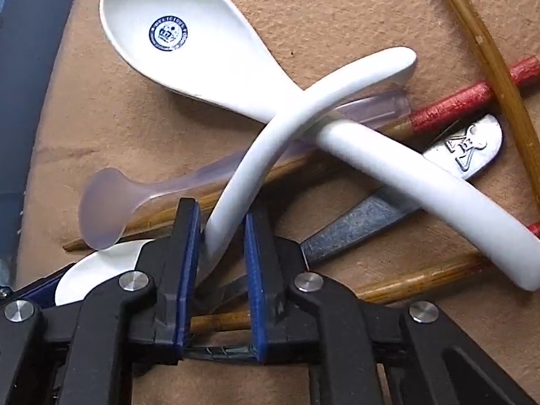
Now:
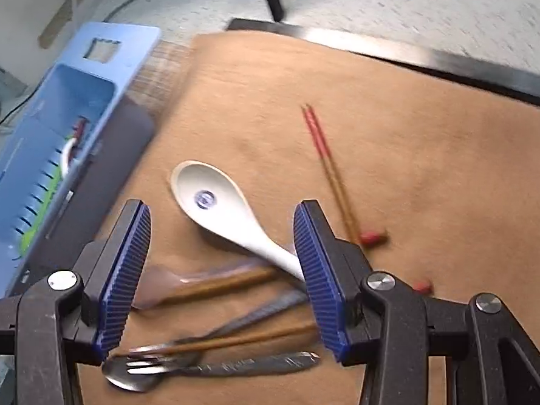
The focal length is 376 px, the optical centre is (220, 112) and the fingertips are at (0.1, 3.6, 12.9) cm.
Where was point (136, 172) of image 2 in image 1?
[69, 22]
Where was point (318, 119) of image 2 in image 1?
out of view
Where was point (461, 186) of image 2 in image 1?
out of view
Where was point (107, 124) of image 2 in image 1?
out of view
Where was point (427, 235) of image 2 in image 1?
out of view
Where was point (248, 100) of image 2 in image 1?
out of view
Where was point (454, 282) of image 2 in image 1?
out of view
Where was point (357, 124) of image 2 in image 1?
out of view
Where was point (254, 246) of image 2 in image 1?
[272, 113]
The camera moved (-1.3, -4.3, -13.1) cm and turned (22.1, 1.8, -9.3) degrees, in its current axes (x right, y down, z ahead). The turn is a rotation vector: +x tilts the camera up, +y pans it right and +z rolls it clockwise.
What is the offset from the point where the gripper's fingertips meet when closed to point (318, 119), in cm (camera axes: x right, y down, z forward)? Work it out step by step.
Same point in image 1: out of view, so can't triangulate
Estimated depth ≈ 26.6 cm
Right of the camera ≈ 7.1 cm
Down from the camera ≈ 0.5 cm
Offset = (right, down, depth) − fingertips = (7.1, 0.5, 26.6) − (0.1, 3.6, 12.9) = (7.0, -3.1, 13.7) cm
Between the fingers? no
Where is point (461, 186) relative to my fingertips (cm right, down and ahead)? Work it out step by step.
Same point in image 1: out of view, so can't triangulate
Estimated depth ≈ 19.2 cm
Right of the camera ≈ 14.7 cm
Down from the camera ≈ 4.5 cm
Offset = (right, down, depth) − fingertips = (14.7, 4.5, 19.2) − (0.1, 3.6, 12.9) = (14.6, 0.9, 6.3) cm
Between the fingers? no
